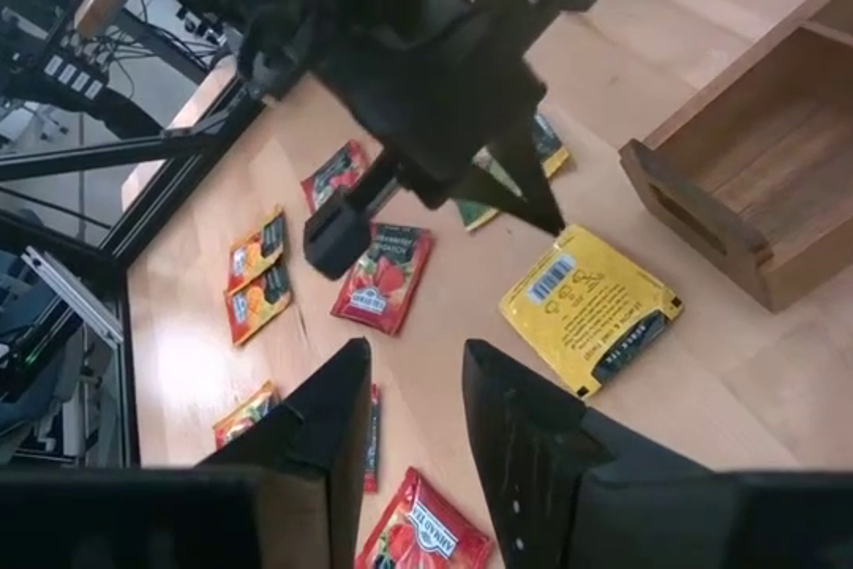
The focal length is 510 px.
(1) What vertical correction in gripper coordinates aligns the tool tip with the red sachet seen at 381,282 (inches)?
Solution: 2.8 inches down
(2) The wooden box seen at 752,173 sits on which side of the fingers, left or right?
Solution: right
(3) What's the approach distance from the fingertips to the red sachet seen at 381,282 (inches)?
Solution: 9.4 inches
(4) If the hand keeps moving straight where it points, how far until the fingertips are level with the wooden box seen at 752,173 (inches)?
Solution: 5.4 inches
